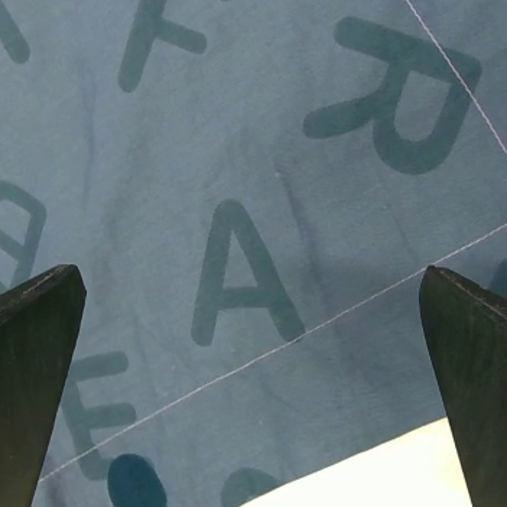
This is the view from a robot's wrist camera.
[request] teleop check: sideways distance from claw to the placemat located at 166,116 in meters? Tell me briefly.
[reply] Something like 0.035m left.
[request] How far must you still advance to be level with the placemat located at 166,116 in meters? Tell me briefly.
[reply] 0.105m or so.
